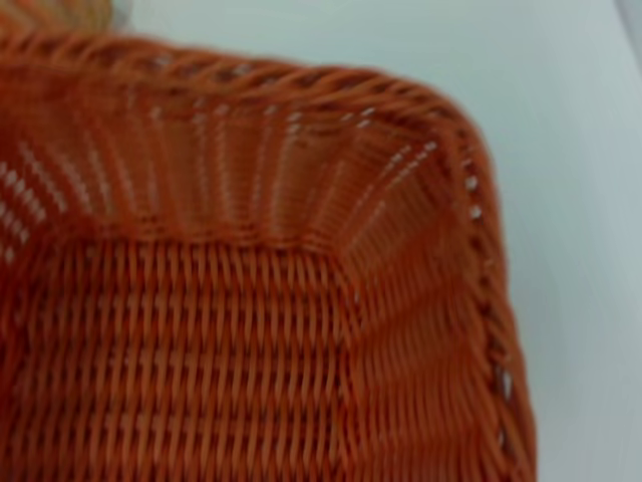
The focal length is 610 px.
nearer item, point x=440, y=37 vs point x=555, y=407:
point x=555, y=407
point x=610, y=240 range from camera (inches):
12
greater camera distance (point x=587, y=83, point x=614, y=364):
point x=587, y=83
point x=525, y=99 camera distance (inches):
13
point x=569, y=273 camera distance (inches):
12
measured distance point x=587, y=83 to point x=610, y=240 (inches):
4
